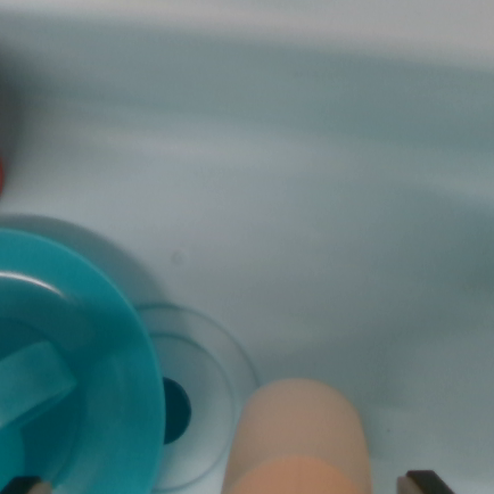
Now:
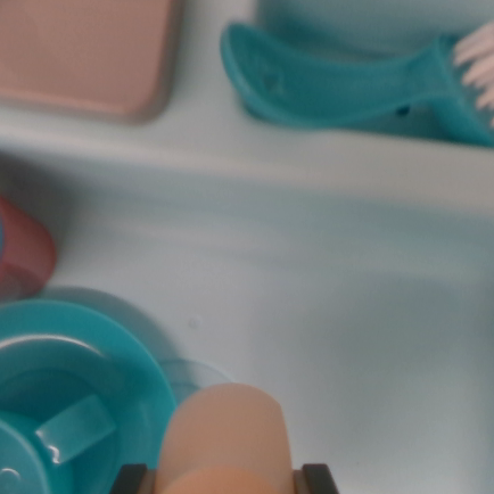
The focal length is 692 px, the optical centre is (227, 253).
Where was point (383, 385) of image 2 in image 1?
[416, 335]
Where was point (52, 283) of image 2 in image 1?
[0, 210]
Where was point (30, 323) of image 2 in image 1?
out of view
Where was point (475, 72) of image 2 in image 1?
out of view
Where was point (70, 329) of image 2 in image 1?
[21, 265]
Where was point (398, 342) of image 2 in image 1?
[436, 280]
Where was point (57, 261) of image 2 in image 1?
[6, 182]
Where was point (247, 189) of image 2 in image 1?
[246, 59]
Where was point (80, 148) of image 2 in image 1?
out of view
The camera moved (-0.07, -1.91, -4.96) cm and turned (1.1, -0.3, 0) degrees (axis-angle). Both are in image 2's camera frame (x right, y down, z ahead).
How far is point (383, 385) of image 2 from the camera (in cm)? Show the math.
Same point in image 1: (416, 335)
Lens distortion: small
Corrected for the turn = (416, 335) rotated by (-1.1, 0.3, 0) degrees = (420, 349)
Parallax in x = 420 − 383 = 37 px
Pixels from centre = 420 − 227 = 193 px
Depth = (focal length × move right − pixels from centre × move ahead) ÷ parallax = (692 × (-0.07) − 193 × (-4.96)) ÷ 37 = (-48.44 − (-957.28)) ÷ 37 = 908.84 ÷ 37 = 24.6 cm
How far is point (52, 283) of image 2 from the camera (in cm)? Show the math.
Same point in image 1: (0, 210)
Lens distortion: small
Corrected for the turn = (0, 210) rotated by (-1.1, 0.3, 0) degrees = (4, 223)
Parallax in y = 223 − 283 = -60 px
Pixels from centre = 223 − 253 = -30 px
Depth = (focal length × move down − pixels from centre × move ahead) ÷ parallax = (692 × (-1.91) − (-30) × (-4.96)) ÷ (-60) = (-1321.72 − 148.8) ÷ (-60) = -1470.52 ÷ (-60) = 24.5 cm
